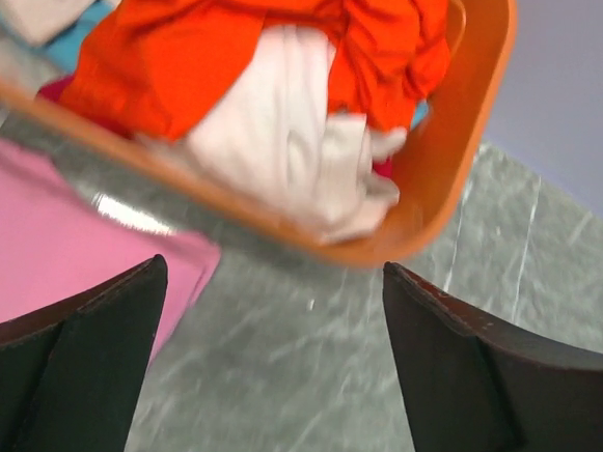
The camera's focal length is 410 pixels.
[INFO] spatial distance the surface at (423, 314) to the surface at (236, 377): 32 cm.
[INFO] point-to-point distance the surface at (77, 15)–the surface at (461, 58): 30 cm.
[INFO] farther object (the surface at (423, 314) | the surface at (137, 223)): The surface at (137, 223).
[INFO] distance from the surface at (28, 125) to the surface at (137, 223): 13 cm.
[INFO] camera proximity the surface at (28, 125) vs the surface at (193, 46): The surface at (193, 46).
